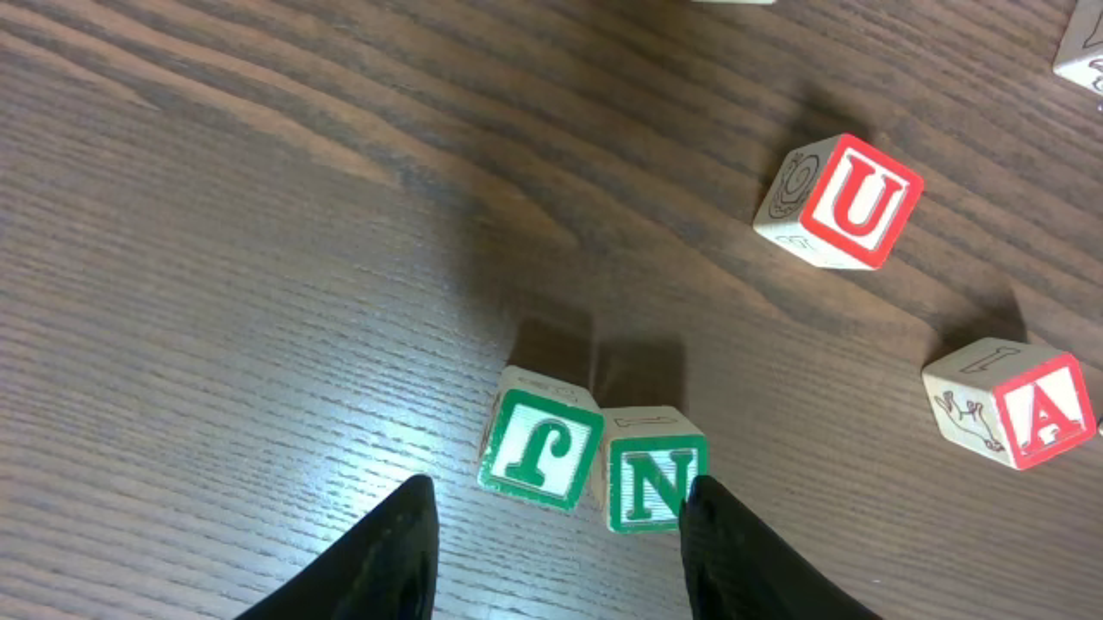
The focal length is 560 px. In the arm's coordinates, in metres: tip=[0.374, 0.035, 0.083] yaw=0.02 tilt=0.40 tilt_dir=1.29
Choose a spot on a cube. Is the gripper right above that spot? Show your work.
Cube: at (542, 438)
Going straight down, the gripper lands at: (524, 415)
Error right in the picture ≈ 0.005 m
Error up in the picture ≈ -0.006 m
Picture right, in the arm's axes = (cos(yaw), sin(yaw)) = (cos(0.02), sin(0.02)) = (1.000, 0.020)
Picture up, in the arm's axes = (-sin(yaw), cos(yaw)) = (-0.020, 1.000)
Move = error right × picture right + error up × picture up = 0.005 × (1.000, 0.020) + (-0.006) × (-0.020, 1.000) = (0.005, -0.006) m
New position = tip + move = (0.374, 0.035) + (0.005, -0.006) = (0.379, 0.029) m
Distance to move = √(0.005² + (-0.006)²) = 0.008 m
Lined up (within 0.02 m)? 0.008 < 0.02, so yes
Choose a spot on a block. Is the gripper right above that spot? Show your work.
Block: at (845, 195)
Going straight down, the gripper lands at: (524, 415)
Error right in the picture ≈ 0.092 m
Error up in the picture ≈ 0.063 m
Picture right, in the arm's axes = (cos(yaw), sin(yaw)) = (cos(0.02), sin(0.02)) = (1.000, 0.020)
Picture up, in the arm's axes = (-sin(yaw), cos(yaw)) = (-0.020, 1.000)
Move = error right × picture right + error up × picture up = 0.092 × (1.000, 0.020) + 0.063 × (-0.020, 1.000) = (0.091, 0.065) m
New position = tip + move = (0.374, 0.035) + (0.091, 0.065) = (0.465, 0.100) m
Distance to move = √(0.091² + 0.065²) = 0.112 m
Lined up (within 0.02 m)? 0.112 ≥ 0.02, so no
